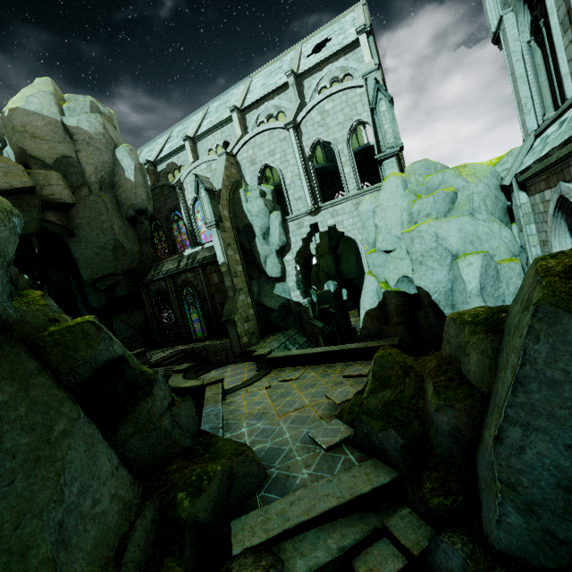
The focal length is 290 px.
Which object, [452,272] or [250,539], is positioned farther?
[452,272]

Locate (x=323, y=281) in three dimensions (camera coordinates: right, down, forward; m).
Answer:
(4.54, -0.60, 35.00)

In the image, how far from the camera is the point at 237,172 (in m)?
23.4

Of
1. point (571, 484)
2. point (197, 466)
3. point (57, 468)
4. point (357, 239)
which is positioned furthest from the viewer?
point (357, 239)

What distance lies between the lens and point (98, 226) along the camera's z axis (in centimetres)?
2181

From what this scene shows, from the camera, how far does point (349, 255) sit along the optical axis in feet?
111

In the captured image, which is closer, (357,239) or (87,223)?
(357,239)

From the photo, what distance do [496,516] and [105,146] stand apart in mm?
29464

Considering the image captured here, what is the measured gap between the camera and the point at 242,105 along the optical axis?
88.2 ft

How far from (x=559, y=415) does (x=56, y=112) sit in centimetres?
3240

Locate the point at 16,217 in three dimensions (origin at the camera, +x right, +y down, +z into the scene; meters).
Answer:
(-6.50, -1.65, 6.90)

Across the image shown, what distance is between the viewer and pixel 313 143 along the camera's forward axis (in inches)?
804

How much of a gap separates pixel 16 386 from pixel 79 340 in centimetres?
177

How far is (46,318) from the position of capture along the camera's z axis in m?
6.92

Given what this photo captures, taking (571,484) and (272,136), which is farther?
(272,136)

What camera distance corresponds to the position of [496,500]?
384 cm

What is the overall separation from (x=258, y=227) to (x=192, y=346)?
33.2 feet

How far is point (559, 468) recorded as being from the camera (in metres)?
3.49

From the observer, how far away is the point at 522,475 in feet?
12.2

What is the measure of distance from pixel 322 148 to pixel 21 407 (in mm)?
34630

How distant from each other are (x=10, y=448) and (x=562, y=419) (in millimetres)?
7255

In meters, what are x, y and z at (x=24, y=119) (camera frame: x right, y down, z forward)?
(-19.84, -12.65, 21.70)

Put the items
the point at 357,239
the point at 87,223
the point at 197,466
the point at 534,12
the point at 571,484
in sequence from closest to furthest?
the point at 571,484
the point at 197,466
the point at 534,12
the point at 357,239
the point at 87,223
